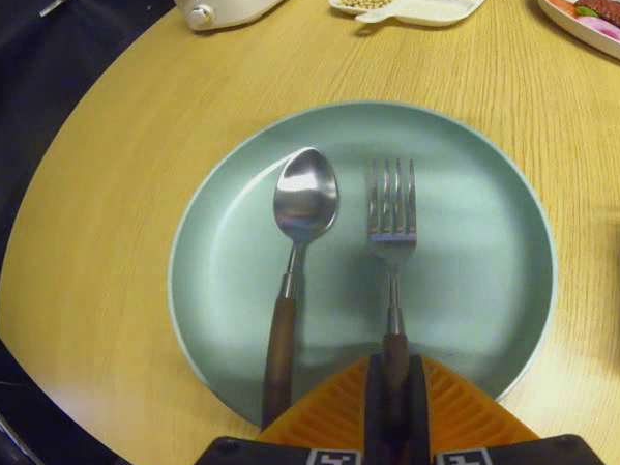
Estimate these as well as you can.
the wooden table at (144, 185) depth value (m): 0.269
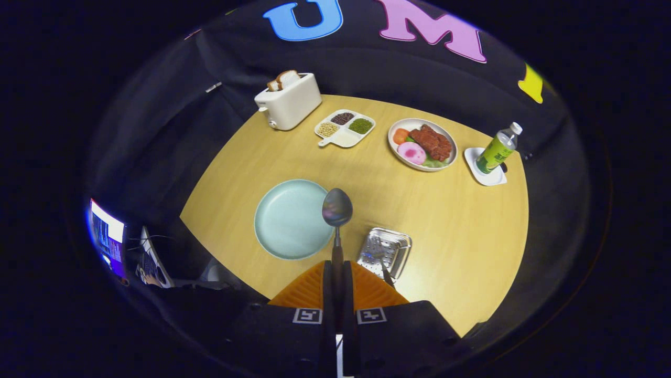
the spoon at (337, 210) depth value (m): 0.177
